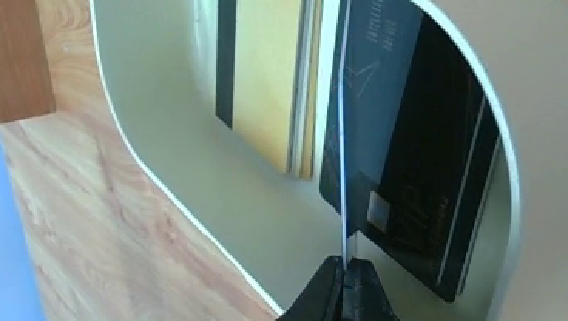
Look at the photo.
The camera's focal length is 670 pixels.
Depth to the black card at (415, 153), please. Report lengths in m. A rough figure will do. 0.17 meters.
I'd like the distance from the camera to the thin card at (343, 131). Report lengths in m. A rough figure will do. 0.19 meters.
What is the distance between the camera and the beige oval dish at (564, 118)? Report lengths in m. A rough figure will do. 0.11 meters.
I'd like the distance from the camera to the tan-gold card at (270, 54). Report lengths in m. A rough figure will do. 0.22 meters.
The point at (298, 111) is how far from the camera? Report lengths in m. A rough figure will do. 0.22 meters.
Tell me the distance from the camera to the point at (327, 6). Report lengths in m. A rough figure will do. 0.19 meters.
